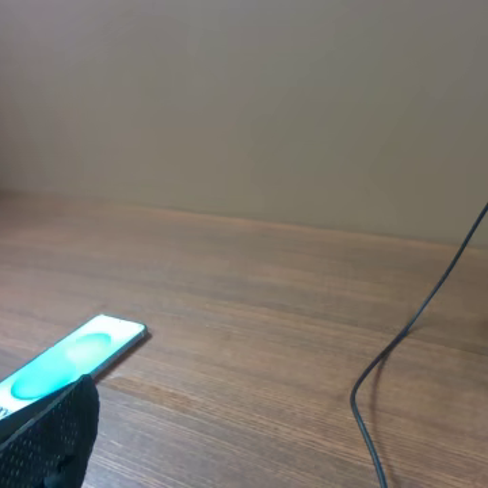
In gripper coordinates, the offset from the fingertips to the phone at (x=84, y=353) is 20.9 cm left, 18.8 cm down and 25.1 cm forward.
